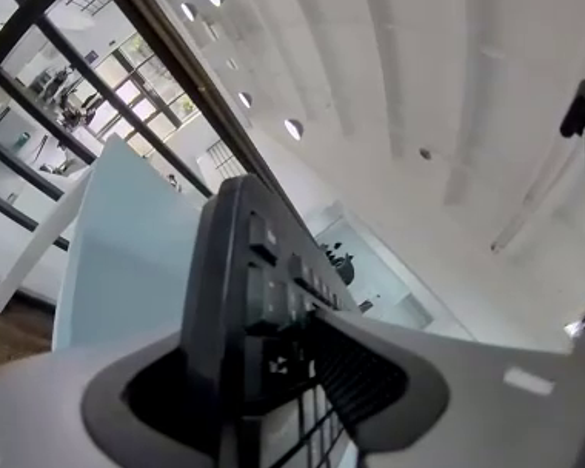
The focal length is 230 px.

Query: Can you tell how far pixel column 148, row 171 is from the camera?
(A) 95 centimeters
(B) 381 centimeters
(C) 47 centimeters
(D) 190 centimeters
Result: (C) 47 centimeters
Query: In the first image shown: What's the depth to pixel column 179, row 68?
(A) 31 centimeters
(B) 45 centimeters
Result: (B) 45 centimeters
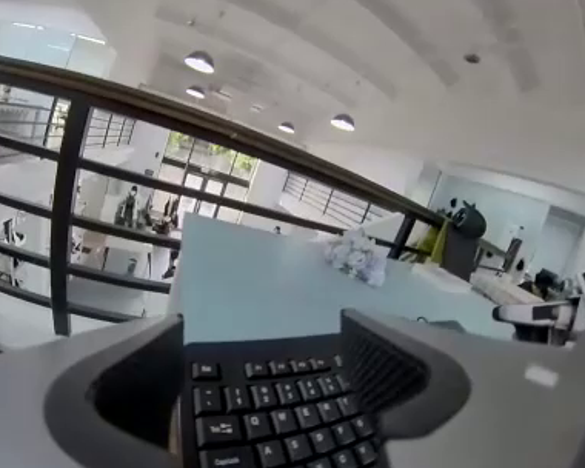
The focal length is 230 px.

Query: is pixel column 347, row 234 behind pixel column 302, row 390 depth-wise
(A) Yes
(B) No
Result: (A) Yes
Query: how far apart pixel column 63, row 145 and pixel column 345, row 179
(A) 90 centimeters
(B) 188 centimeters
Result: (A) 90 centimeters
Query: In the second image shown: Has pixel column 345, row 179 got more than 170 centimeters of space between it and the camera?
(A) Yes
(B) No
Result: (B) No
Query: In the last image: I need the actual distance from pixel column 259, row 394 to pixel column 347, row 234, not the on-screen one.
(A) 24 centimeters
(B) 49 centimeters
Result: (B) 49 centimeters
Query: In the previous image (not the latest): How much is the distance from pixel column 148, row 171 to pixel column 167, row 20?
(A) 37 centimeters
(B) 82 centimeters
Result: (A) 37 centimeters
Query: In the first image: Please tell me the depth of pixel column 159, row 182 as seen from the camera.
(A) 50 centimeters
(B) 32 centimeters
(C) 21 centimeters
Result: (A) 50 centimeters
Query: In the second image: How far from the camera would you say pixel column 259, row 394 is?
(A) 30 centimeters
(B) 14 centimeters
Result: (B) 14 centimeters
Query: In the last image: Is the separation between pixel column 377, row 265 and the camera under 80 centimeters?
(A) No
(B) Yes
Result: (B) Yes
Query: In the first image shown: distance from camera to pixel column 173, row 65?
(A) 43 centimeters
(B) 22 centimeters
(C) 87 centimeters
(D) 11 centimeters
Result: (A) 43 centimeters
